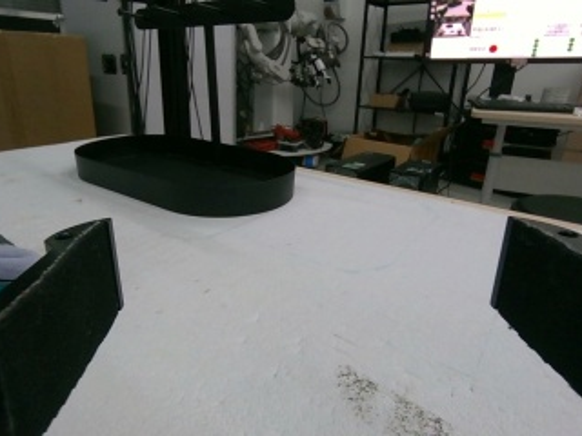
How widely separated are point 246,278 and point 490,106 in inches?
52.73

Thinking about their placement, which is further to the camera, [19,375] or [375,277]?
[375,277]

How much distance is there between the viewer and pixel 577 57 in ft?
4.64

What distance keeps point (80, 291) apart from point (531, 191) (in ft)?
6.34

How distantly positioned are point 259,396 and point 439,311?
4.84 inches

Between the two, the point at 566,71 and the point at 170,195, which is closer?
the point at 170,195

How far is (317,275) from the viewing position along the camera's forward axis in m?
0.27

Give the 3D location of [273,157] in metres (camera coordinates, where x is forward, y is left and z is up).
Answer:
(0.467, 0.021, 0.072)

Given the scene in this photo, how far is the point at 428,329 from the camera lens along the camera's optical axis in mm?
221

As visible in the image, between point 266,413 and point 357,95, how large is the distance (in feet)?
10.38

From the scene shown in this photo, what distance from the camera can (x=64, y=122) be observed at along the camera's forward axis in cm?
193.2

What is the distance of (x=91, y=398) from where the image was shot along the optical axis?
0.532 feet

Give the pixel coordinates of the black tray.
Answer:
[180,173]

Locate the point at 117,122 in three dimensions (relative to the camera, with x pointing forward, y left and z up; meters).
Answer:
(2.317, 1.051, 0.578)

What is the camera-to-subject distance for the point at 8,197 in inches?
15.20

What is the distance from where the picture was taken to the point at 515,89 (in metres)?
2.70

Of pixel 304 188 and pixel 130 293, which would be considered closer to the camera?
pixel 130 293

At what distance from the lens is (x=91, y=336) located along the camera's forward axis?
0.263 ft
